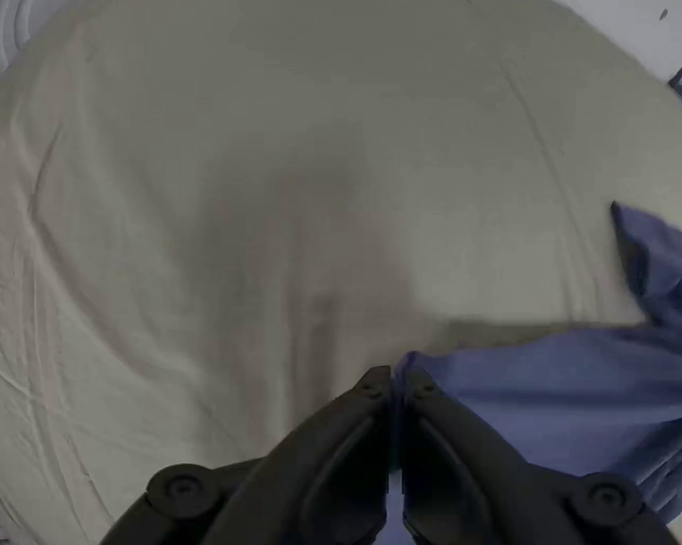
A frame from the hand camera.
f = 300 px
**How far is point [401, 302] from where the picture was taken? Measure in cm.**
17.4 cm.

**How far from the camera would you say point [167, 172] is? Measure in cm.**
18.3 cm.

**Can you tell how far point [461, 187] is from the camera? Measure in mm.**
195 mm.

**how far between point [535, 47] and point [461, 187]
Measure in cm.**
32.9 cm.

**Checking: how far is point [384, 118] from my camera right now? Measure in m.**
0.206 m.

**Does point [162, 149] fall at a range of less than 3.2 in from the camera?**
No.

